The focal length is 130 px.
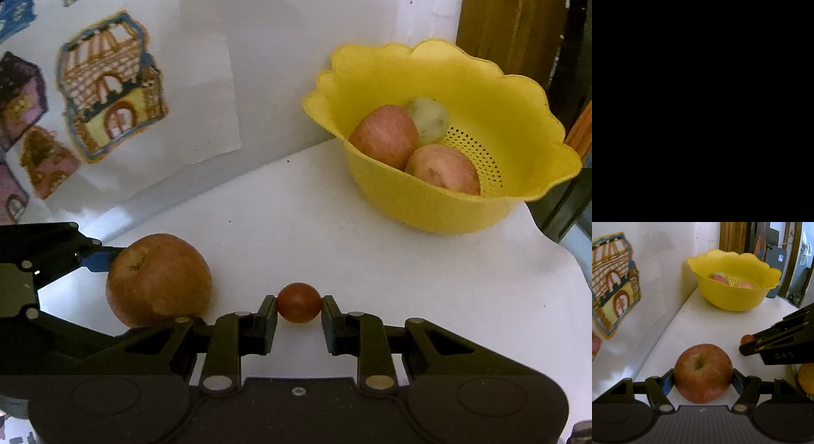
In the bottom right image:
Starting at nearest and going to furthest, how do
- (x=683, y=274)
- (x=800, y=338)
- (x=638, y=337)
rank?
(x=800, y=338)
(x=638, y=337)
(x=683, y=274)

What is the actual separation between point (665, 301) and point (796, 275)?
7.688 ft

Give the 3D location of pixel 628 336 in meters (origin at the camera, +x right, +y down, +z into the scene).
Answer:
(-0.095, 0.004, 0.140)

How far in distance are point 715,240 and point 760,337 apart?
0.313 meters

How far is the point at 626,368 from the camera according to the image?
0.459 ft

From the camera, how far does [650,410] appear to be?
0.170ft

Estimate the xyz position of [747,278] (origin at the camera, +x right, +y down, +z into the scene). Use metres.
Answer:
(0.131, -0.163, 0.336)

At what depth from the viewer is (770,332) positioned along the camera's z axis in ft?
0.566

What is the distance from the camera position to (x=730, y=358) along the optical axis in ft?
0.641

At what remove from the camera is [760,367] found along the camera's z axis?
0.183 metres

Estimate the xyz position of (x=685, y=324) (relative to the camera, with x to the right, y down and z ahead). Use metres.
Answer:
(-0.034, -0.018, 0.249)

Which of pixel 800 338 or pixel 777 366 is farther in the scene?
pixel 777 366

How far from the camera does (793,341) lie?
0.096 meters

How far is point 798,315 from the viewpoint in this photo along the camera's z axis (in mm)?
146

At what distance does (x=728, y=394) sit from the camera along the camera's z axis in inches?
6.00

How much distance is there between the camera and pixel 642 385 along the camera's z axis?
0.087 meters

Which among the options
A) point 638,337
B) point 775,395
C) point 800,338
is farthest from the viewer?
point 638,337

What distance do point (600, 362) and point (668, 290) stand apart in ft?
0.590

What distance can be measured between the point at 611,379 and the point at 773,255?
185.2cm

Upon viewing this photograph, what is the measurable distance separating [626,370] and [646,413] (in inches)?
4.64

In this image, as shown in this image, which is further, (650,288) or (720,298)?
(720,298)

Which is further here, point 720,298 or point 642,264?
point 720,298

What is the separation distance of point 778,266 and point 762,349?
1.784 m
